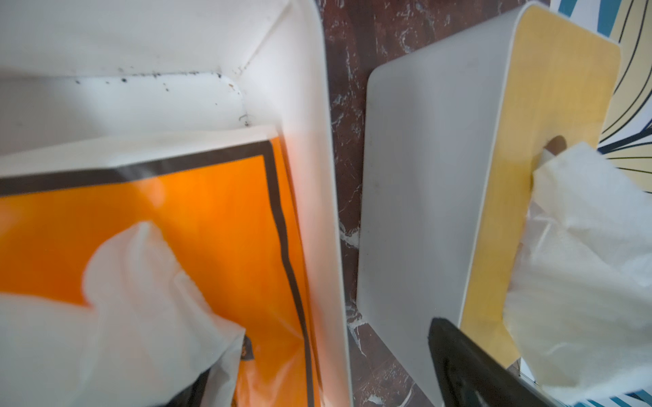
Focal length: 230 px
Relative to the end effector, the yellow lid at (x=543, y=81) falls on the right.
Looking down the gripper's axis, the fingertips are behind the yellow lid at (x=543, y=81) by 2.2 in.
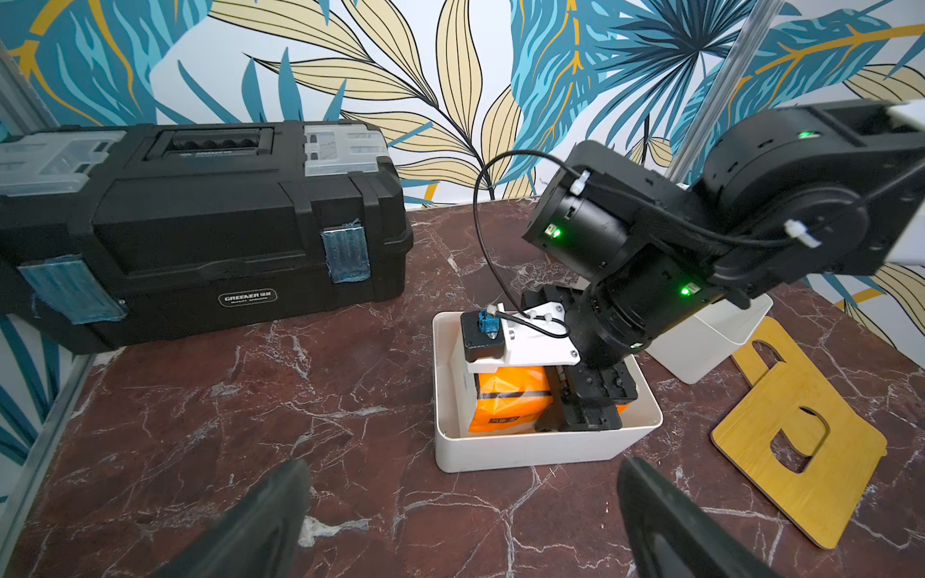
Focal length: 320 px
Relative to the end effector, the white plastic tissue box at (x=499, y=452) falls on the right.
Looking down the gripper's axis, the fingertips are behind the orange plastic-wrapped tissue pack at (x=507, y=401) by 5.7 in.
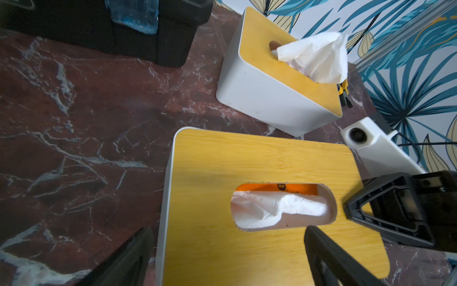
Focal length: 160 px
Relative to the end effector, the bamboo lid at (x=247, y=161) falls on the right.
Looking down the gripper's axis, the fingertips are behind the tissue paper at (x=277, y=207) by 1.7 in.
